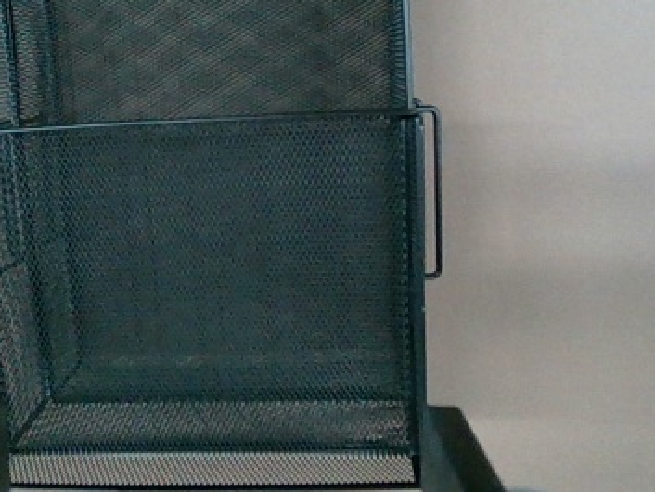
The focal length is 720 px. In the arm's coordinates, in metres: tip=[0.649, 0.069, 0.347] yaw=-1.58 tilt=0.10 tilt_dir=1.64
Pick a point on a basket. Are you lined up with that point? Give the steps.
Basket: pixel (199, 255)
Spot straight below the gripper: (296, 188)
Offset right in the picture ≈ -0.070 m
Offset up in the picture ≈ -0.049 m
Picture right, in the arm's axes = (cos(yaw), sin(yaw)) = (cos(-1.58), sin(-1.58)) = (-0.009, -1.000)
Picture up, in the arm's axes = (-sin(yaw), cos(yaw)) = (1.000, -0.009)
Move = offset right × picture right + offset up × picture up = -0.070 × (-0.009, -1.000) + (-0.049) × (1.000, -0.009) = (-0.048, 0.070) m
Goal = tip + move = (0.649, 0.069) + (-0.048, 0.070) = (0.601, 0.139) m
Length of the move = √((-0.048)² + 0.070²) = 0.085 m
Lined up (within 0.02 m)? 0.085 ≥ 0.02, so no
